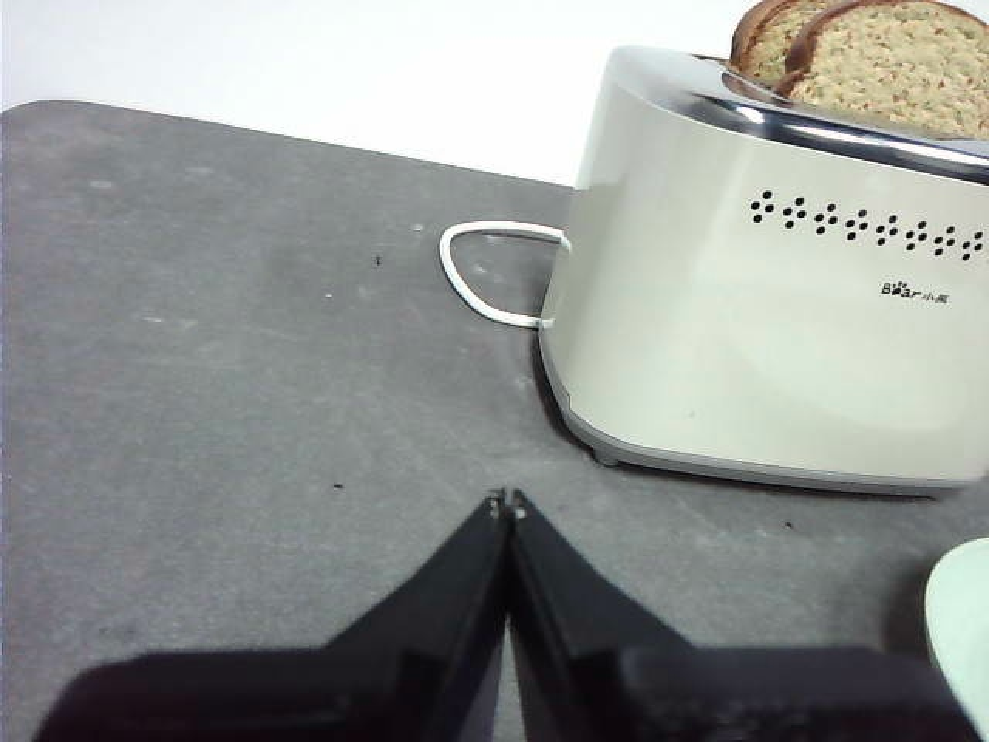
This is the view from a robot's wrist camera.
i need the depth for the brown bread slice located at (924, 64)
34.1 centimeters
